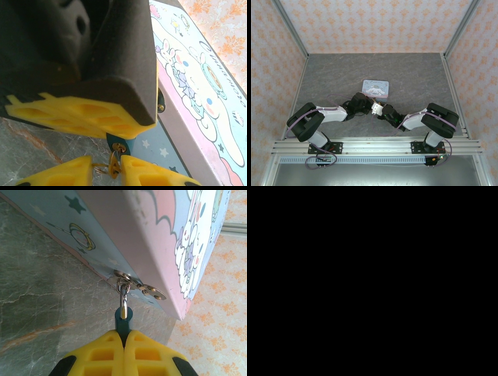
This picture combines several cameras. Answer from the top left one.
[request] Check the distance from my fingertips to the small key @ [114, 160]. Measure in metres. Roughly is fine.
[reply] 0.01
